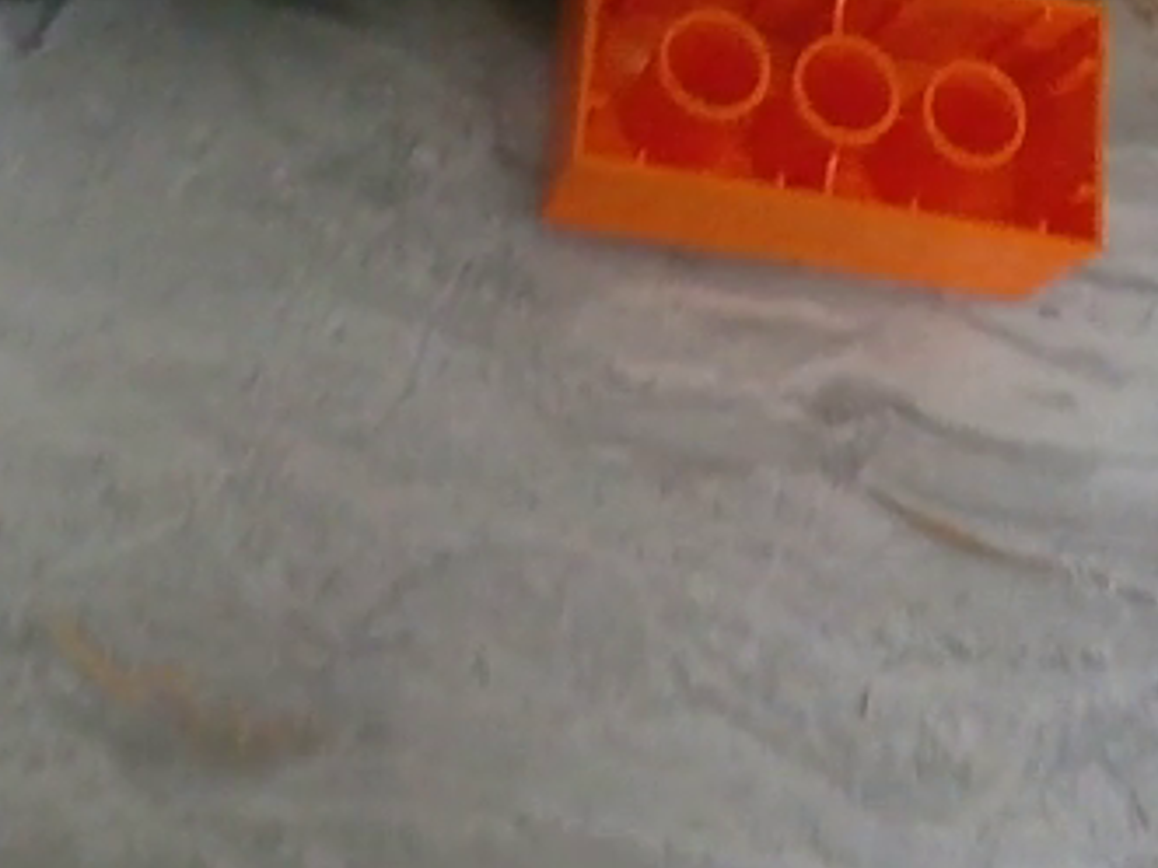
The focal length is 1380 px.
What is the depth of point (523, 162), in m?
0.17
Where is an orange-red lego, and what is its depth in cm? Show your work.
Pixel: (813, 106)
Endpoints: (565, 68), (1100, 154)
Apparent span = √((1100 − 565)² + (154 − 68)²) = 542 px
Actual span ≈ 6.4 cm
Distance from the camera = focal length × actual span / apparent span = 1380 × 6.4 / 542 = 16.3 cm
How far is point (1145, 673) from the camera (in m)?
0.18
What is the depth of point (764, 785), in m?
0.17
